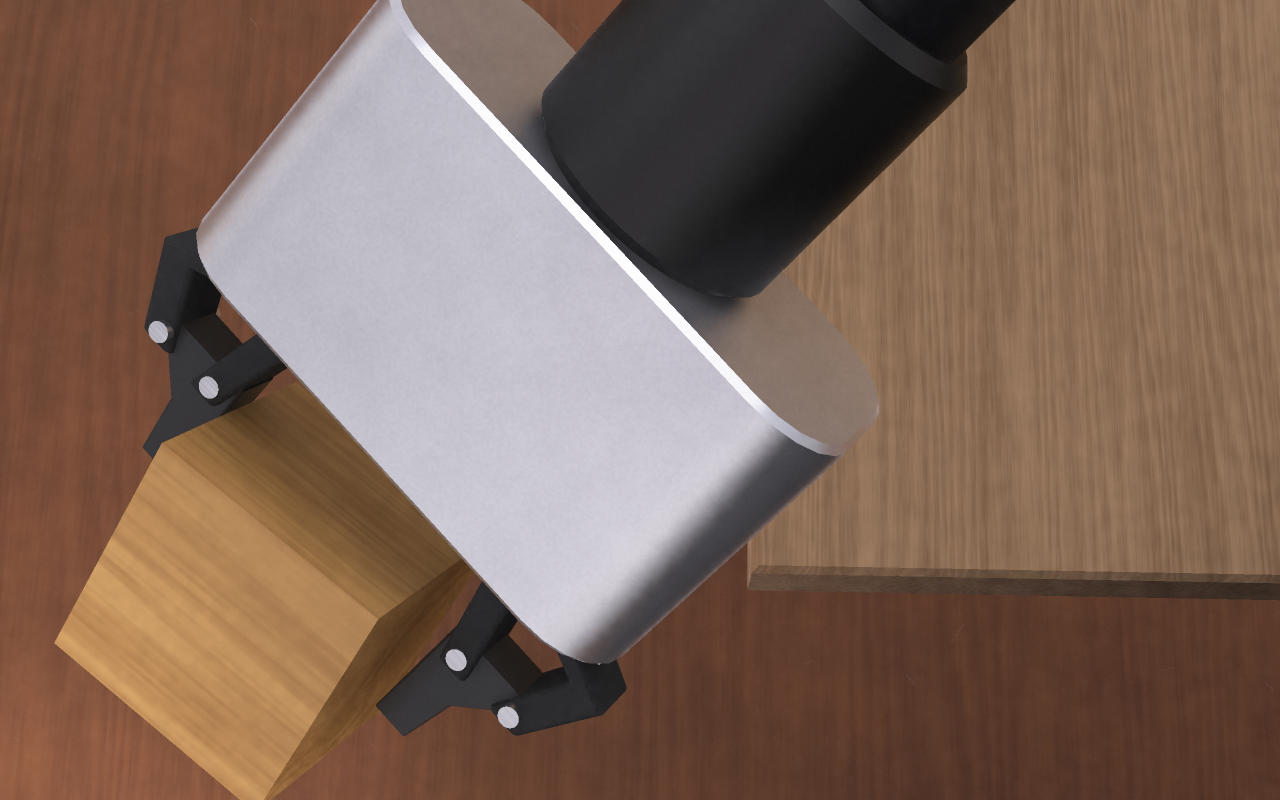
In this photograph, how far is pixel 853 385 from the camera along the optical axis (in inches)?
13.45

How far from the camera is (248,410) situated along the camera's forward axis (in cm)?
37.9

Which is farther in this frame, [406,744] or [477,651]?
[406,744]

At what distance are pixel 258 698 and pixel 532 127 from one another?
0.408 feet

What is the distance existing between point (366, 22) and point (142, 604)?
0.405ft

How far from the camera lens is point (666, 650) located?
1281 millimetres

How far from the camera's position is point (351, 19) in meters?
1.42

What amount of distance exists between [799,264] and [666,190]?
0.24m

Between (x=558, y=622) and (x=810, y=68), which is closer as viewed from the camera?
(x=810, y=68)

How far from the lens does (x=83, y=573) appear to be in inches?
51.16

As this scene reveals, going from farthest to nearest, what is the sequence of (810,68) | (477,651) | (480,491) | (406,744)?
(406,744) → (477,651) → (480,491) → (810,68)

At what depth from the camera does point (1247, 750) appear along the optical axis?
1258 millimetres

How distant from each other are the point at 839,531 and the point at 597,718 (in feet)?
2.55

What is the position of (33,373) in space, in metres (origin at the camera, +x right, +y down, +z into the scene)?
(-0.434, -0.019, 1.340)

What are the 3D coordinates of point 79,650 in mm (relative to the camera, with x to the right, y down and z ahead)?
(-112, 50, 374)

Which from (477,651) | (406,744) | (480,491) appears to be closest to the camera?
(480,491)

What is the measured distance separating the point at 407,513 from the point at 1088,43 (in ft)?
0.94

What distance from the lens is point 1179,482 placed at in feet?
1.71

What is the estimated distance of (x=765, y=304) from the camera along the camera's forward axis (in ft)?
1.11

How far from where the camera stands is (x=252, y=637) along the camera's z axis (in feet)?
1.17

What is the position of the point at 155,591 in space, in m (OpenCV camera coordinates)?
(-0.094, 0.037, 0.363)

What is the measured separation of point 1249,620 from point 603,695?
102.0 cm

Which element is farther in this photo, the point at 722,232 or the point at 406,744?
the point at 406,744
